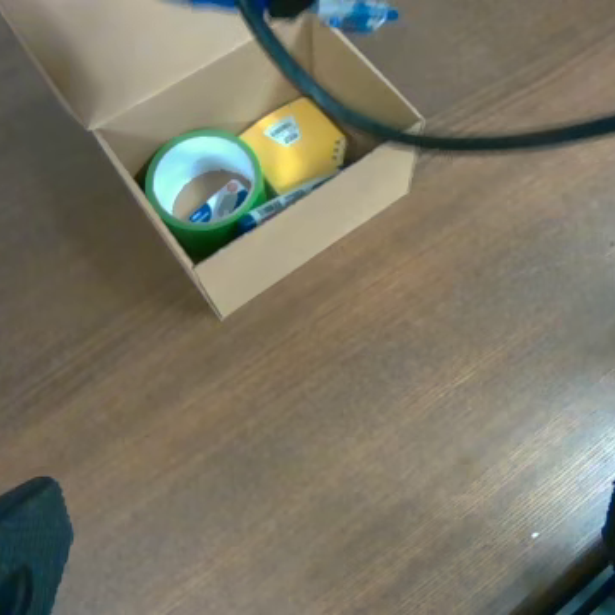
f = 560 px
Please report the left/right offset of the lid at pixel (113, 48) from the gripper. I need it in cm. left 16.3
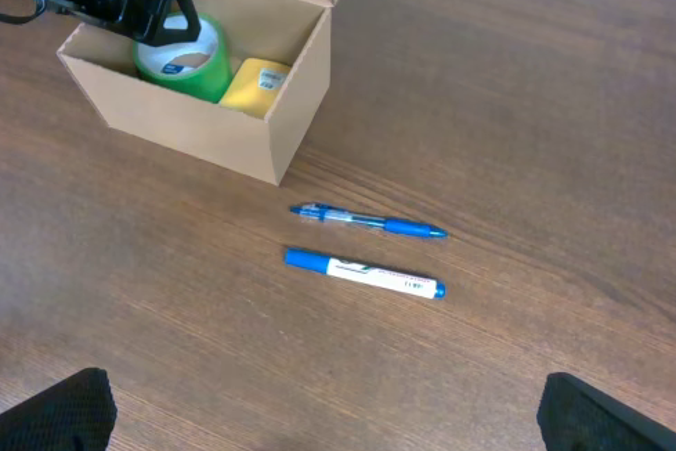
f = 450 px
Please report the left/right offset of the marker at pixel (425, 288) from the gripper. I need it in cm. right 8.0
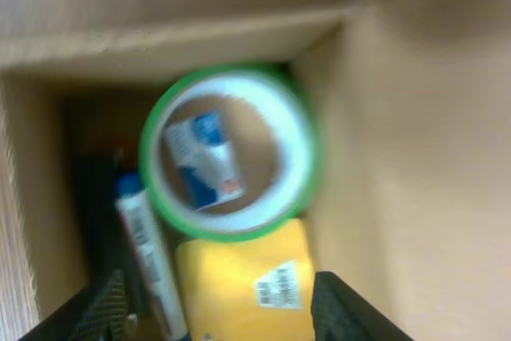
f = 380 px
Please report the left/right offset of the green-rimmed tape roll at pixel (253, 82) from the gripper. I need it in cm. right 1.6
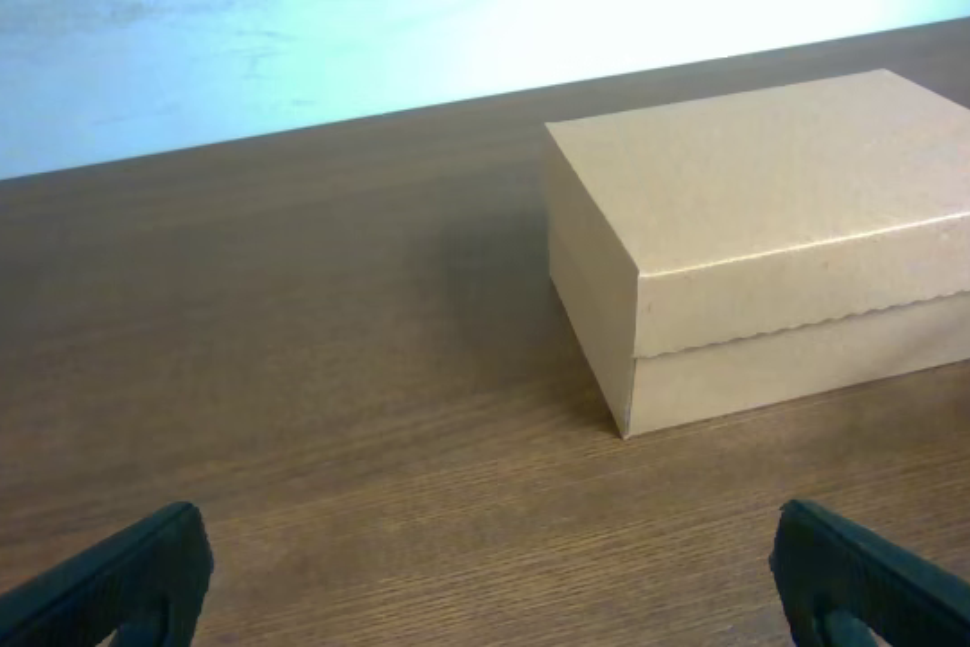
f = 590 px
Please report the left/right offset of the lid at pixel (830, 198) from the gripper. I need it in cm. right 13.4
